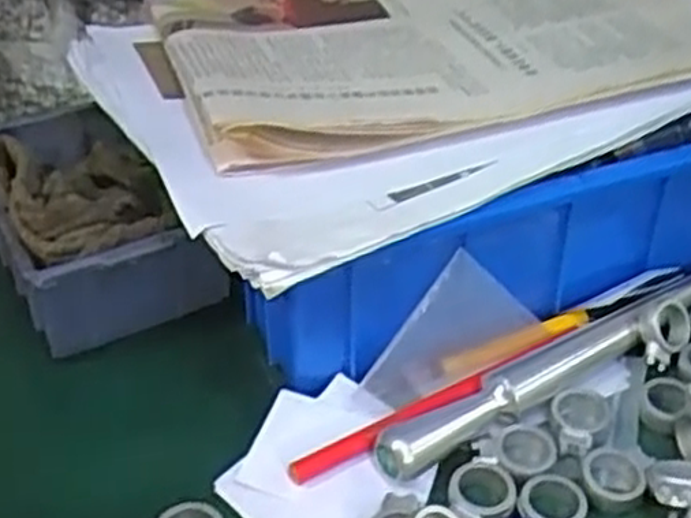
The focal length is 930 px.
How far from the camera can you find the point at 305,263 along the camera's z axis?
348 mm

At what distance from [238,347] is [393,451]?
0.353 ft

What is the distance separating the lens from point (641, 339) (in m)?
0.43

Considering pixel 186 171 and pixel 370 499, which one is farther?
pixel 186 171

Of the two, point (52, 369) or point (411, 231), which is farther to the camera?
point (52, 369)

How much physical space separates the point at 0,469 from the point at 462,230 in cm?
21.8

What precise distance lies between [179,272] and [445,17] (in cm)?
19.2

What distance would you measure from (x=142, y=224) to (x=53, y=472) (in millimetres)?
112

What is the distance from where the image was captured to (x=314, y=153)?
40.5 cm

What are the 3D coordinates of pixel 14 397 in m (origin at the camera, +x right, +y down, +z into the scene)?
(-0.151, 0.063, 0.435)

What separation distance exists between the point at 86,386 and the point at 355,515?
0.485ft

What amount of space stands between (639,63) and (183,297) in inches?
9.63

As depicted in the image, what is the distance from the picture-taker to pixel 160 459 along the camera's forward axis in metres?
0.39

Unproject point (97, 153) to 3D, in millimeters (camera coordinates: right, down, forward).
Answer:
(-134, -57, 511)

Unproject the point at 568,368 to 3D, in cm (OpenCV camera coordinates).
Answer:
(9.9, 4.8, 41.3)

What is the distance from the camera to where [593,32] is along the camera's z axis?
1.529 ft

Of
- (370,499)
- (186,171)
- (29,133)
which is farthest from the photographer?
(29,133)

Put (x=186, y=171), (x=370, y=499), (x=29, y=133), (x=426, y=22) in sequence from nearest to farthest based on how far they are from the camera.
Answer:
1. (x=370, y=499)
2. (x=186, y=171)
3. (x=426, y=22)
4. (x=29, y=133)

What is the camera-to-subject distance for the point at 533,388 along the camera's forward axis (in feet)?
1.31

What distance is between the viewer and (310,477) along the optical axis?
1.237 feet

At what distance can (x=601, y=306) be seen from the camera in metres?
0.43

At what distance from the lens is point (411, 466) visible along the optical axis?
1.210 feet

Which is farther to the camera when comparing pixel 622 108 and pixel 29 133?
pixel 29 133
